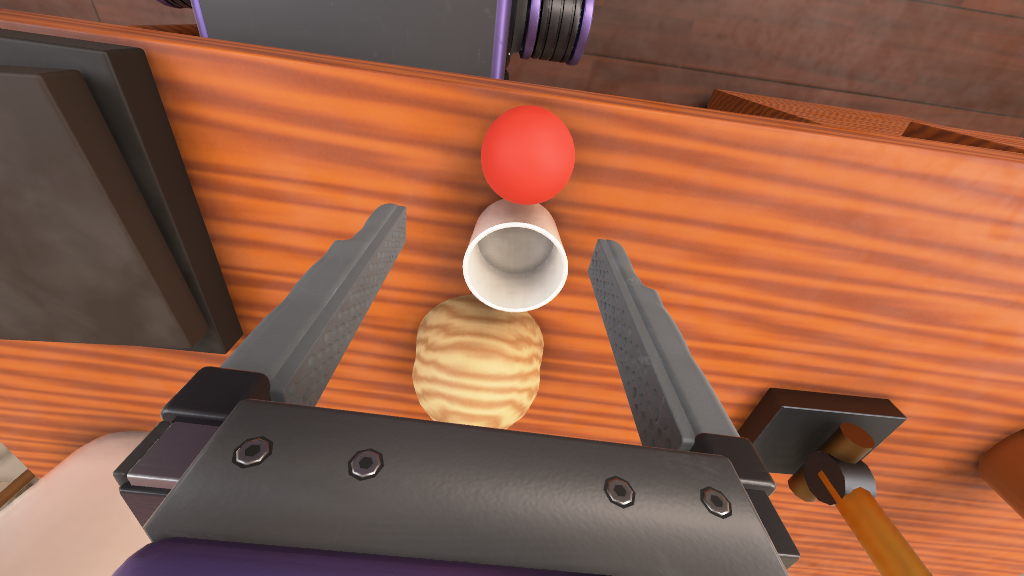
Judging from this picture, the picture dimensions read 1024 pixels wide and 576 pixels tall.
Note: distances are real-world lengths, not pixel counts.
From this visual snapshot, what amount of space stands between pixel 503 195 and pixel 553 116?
5.1 cm

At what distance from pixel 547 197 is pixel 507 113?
0.166ft

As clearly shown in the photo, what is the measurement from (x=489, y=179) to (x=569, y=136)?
0.051 metres

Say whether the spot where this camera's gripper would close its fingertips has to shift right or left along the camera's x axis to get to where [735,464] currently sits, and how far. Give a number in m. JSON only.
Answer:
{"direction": "right", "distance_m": 0.048}

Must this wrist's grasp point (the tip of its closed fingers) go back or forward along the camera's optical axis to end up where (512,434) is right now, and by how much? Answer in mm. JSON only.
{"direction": "back", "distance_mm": 104}

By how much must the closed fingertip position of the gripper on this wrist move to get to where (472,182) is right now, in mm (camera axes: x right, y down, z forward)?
(-24, -55, 111)

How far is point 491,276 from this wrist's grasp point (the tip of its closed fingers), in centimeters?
13.1

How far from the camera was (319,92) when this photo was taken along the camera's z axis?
9.71 inches

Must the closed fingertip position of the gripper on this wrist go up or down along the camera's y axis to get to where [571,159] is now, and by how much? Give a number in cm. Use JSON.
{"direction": "up", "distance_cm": 5.2}

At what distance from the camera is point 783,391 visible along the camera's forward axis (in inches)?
15.34

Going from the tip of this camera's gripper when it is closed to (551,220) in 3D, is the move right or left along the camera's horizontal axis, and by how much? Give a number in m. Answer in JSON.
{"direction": "right", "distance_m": 0.033}

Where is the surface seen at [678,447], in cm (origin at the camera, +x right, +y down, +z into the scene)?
(3.6, 3.4, 8.3)

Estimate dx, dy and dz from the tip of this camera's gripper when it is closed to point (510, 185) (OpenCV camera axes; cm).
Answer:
(0.4, -3.6, 4.8)

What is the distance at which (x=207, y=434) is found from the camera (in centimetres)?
6.2

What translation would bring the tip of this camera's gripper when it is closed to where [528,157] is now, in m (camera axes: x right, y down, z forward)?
(0.013, -0.048, 0.037)

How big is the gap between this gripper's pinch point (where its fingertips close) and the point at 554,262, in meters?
0.124

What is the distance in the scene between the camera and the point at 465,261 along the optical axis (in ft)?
0.833

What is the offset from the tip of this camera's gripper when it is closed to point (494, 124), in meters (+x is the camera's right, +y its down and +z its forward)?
(-0.005, -0.070, 0.048)

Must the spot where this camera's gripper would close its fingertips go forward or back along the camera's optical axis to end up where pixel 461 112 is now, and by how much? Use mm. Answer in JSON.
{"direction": "forward", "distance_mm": 85}

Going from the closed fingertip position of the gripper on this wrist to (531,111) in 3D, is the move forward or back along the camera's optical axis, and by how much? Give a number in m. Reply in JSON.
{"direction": "forward", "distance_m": 0.042}
